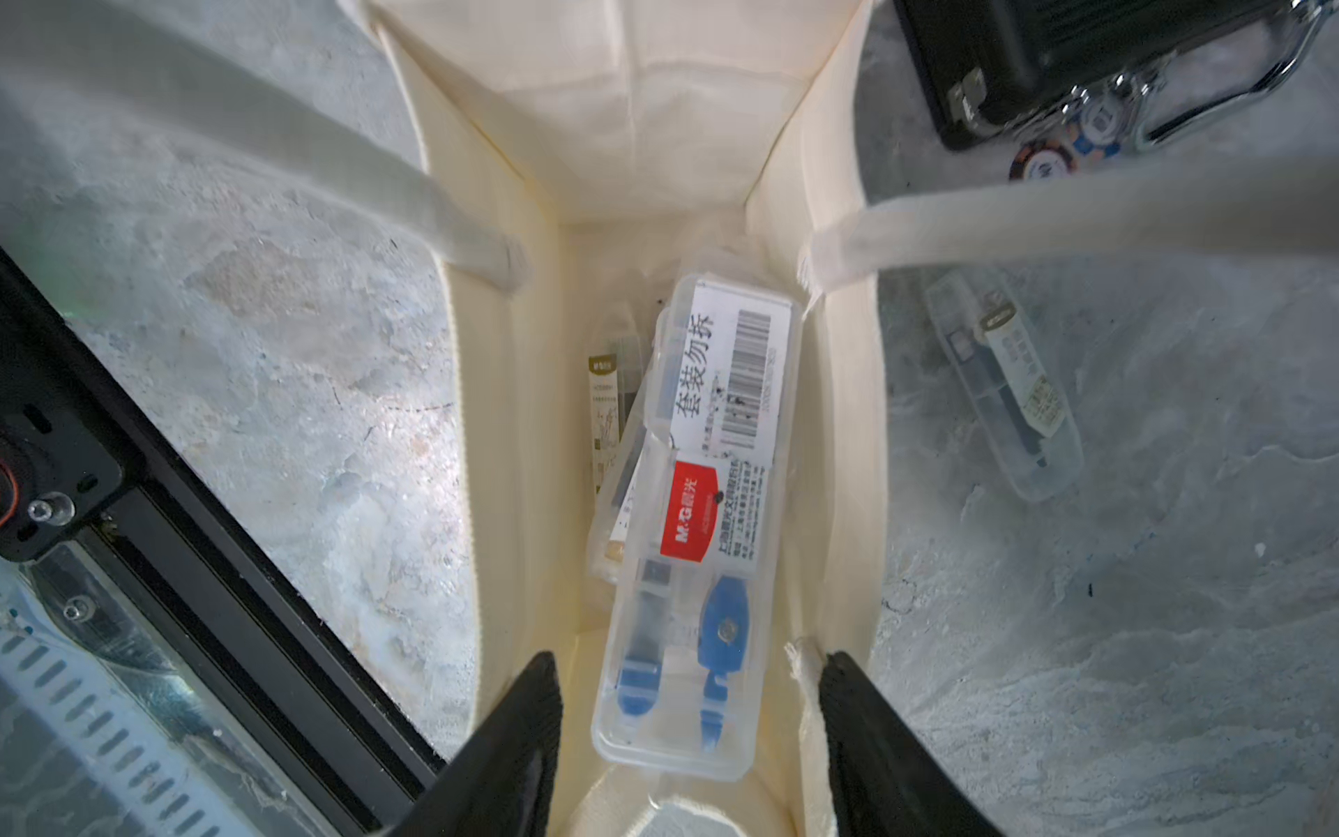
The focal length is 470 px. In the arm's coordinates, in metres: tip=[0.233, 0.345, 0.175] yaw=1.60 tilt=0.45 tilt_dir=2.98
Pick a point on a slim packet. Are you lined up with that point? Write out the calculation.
Slim packet: at (612, 406)
Where the gripper would land: (669, 610)
Offset right in the image ≈ -0.021 m
Offset up in the image ≈ 0.051 m
Image right, in the arm's axes = (cos(yaw), sin(yaw)) = (cos(1.60), sin(1.60)) = (-0.029, 1.000)
Image up, in the arm's axes = (-sin(yaw), cos(yaw)) = (-1.000, -0.029)
Move = offset right × image right + offset up × image up = -0.021 × (-0.029, 1.000) + 0.051 × (-1.000, -0.029) = (-0.050, -0.022) m
Target = tip + move = (0.233, 0.345) + (-0.050, -0.022) = (0.183, 0.323) m
Length of the move = √((-0.050)² + (-0.022)²) = 0.055 m
Lined up (within 0.02 m)? 0.055 ≥ 0.02, so no
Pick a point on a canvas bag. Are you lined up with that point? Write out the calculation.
Canvas bag: at (653, 94)
Where the gripper would land: (669, 610)
Offset right in the image ≈ -0.004 m
Offset up in the image ≈ 0.135 m
Image right, in the arm's axes = (cos(yaw), sin(yaw)) = (cos(1.60), sin(1.60)) = (-0.029, 1.000)
Image up, in the arm's axes = (-sin(yaw), cos(yaw)) = (-1.000, -0.029)
Move = offset right × image right + offset up × image up = -0.004 × (-0.029, 1.000) + 0.135 × (-1.000, -0.029) = (-0.135, -0.008) m
Target = tip + move = (0.233, 0.345) + (-0.135, -0.008) = (0.098, 0.337) m
Length of the move = √((-0.135)² + (-0.008)²) = 0.135 m
Lined up (within 0.02 m)? 0.135 ≥ 0.02, so no
